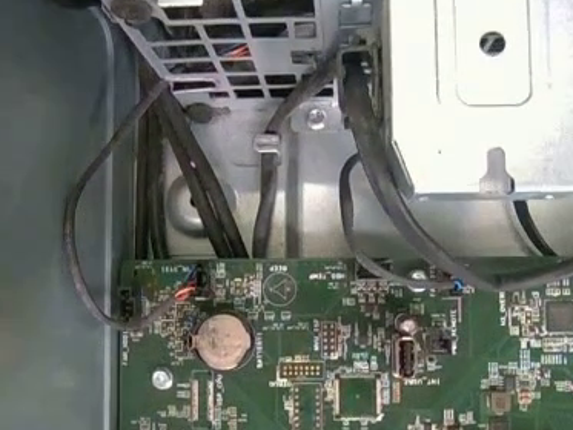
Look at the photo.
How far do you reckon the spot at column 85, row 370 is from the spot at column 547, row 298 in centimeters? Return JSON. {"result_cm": 16.5}
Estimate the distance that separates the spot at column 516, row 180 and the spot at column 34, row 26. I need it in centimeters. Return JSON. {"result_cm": 13.7}
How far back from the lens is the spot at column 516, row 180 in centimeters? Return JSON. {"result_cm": 14.3}
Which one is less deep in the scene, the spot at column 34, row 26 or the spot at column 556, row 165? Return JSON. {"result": "spot at column 556, row 165"}
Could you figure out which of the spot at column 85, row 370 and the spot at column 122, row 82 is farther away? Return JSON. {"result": "spot at column 122, row 82"}
